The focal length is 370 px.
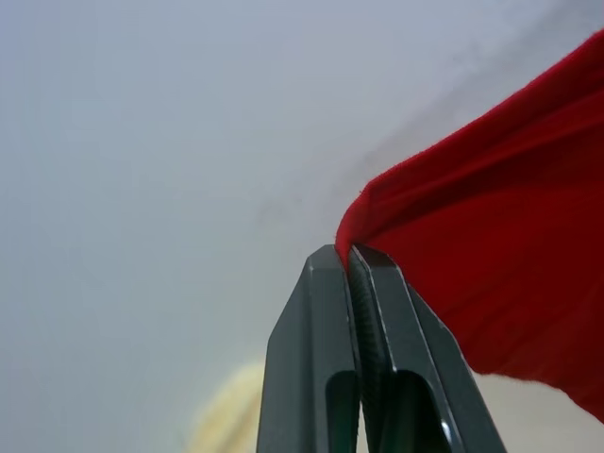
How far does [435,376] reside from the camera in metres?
0.060

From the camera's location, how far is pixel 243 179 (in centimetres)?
48.8

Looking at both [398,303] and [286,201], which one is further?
[286,201]

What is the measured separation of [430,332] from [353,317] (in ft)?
0.046

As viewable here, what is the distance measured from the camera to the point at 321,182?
1.688 feet

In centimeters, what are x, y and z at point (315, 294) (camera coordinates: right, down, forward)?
(0.3, 1.4, 7.2)

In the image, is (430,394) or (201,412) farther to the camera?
(201,412)

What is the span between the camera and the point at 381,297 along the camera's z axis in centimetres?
7.1

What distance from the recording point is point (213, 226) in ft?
1.575

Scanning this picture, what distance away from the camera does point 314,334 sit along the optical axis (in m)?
0.065

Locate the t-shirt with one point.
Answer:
(491, 265)

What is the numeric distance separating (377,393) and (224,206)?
437mm

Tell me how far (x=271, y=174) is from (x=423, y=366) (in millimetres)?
450

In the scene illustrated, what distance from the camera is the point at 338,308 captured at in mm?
70

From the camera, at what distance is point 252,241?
493 millimetres

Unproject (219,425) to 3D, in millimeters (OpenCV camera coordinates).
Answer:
(-100, 253, 464)
